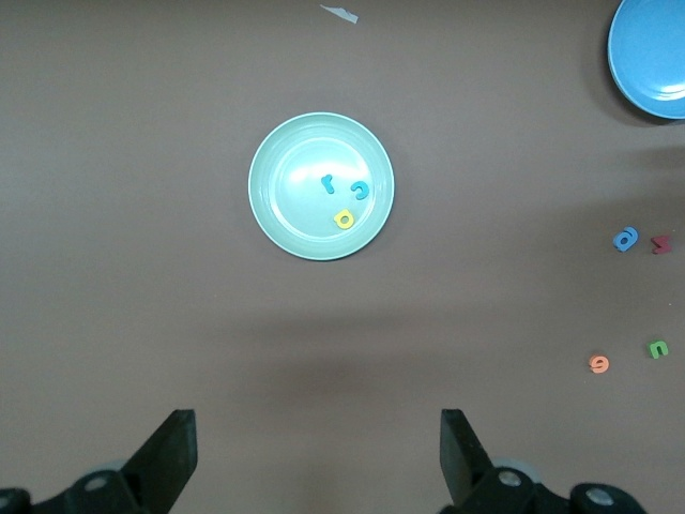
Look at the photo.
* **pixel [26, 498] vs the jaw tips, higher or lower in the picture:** lower
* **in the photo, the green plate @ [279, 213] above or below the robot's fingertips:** above
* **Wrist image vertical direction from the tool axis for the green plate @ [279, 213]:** up
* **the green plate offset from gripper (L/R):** left: 3.3 inches
